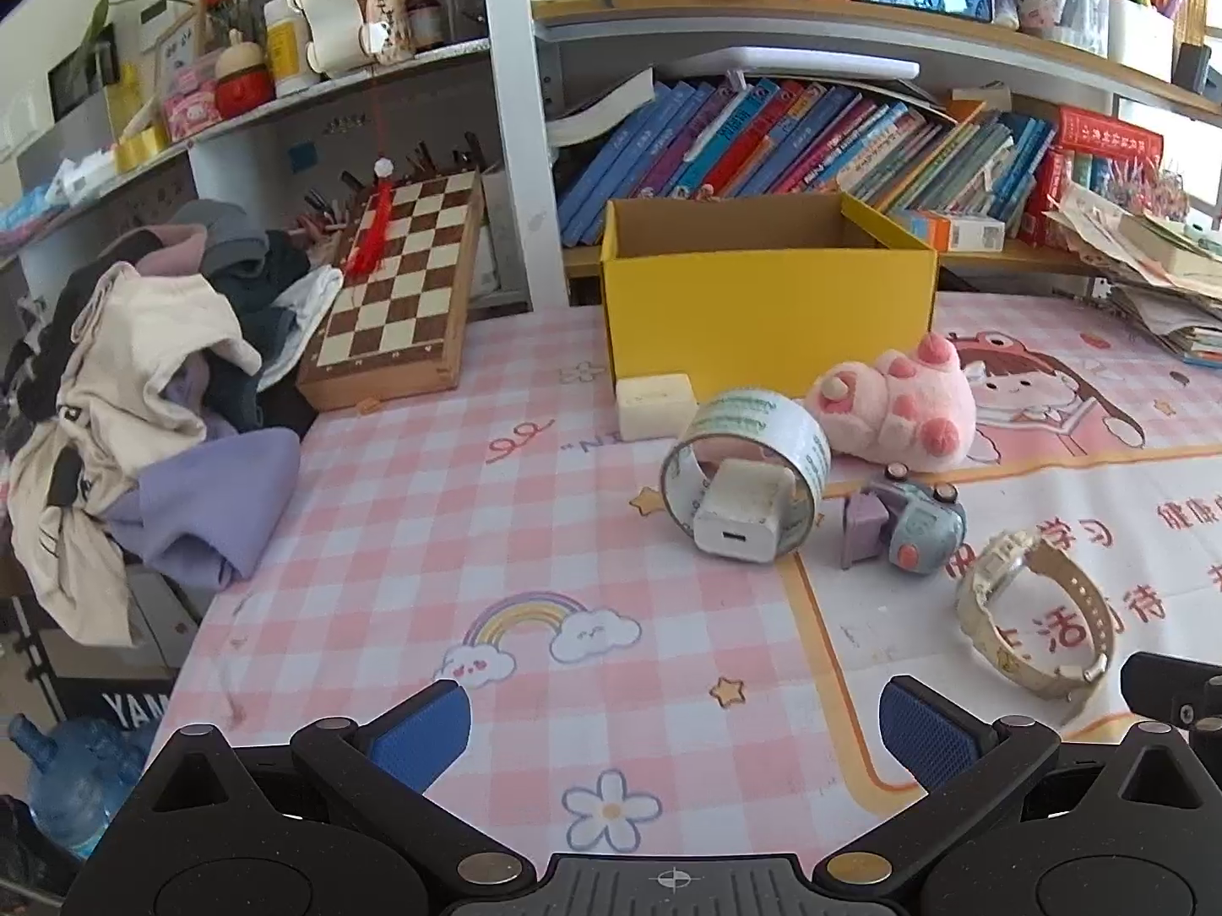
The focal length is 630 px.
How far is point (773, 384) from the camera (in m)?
0.457
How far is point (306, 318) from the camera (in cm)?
48.9
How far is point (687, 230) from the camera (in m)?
0.562
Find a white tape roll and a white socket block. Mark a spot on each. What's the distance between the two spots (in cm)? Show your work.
White tape roll: pixel (752, 414), depth: about 29.6 cm
White socket block: pixel (739, 517), depth: about 31.5 cm
Offset in the image plane: about 4.9 cm
Depth offset = 31.5 - 29.6 = 1.9 cm
Total distance = sqrt(offset in the image plane^2 + depth offset^2) = sqrt(4.9^2 + 1.9^2) = 5.3 cm
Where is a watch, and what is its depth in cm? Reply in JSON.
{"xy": [1006, 552], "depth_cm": 26.7}
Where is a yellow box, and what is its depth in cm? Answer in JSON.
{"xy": [757, 289], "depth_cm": 40.3}
